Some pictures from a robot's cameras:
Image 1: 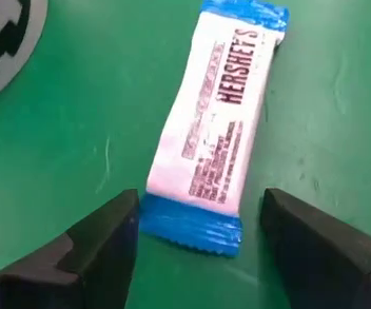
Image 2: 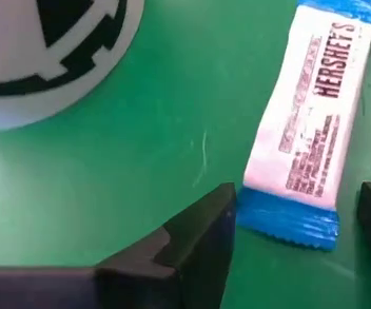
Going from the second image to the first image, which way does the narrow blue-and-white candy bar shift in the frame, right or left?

left

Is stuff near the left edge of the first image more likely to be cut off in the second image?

no

